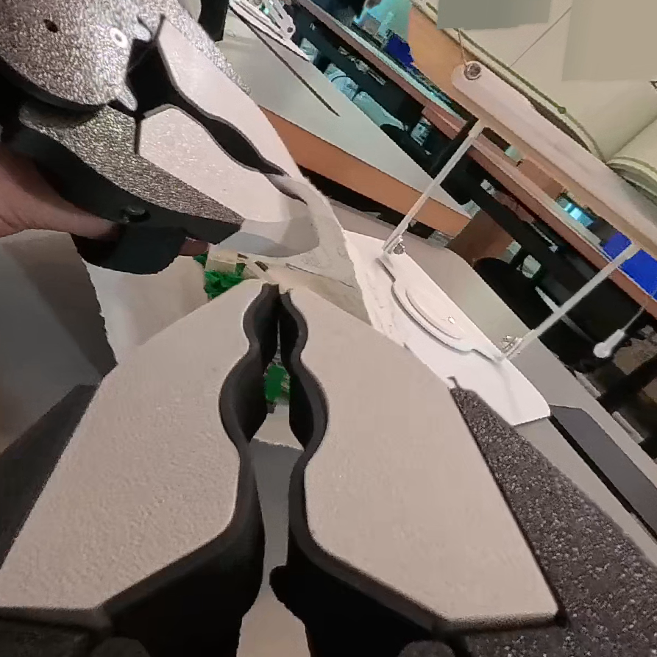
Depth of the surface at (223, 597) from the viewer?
about 6.9cm
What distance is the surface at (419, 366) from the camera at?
about 10.2cm
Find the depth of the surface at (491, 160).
about 202.3cm
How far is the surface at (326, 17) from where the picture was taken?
about 288.4cm
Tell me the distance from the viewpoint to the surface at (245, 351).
about 10.1cm
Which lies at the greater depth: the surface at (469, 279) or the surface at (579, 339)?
the surface at (579, 339)
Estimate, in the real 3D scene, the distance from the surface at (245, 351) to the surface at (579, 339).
about 241.3cm
